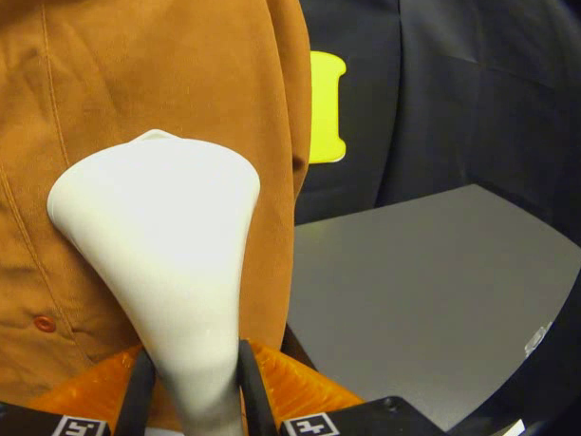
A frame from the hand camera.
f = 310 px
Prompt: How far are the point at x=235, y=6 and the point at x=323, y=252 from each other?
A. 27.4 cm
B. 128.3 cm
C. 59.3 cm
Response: A.

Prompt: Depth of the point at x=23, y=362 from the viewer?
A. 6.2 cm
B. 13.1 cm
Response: B.

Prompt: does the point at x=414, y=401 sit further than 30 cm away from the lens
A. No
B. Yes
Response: A.

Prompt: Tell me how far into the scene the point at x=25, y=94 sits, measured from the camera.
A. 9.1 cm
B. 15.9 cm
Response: A.

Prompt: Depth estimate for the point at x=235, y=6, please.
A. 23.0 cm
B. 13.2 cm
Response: B.

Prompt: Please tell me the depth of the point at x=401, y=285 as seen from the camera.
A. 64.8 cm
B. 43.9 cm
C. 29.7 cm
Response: C.

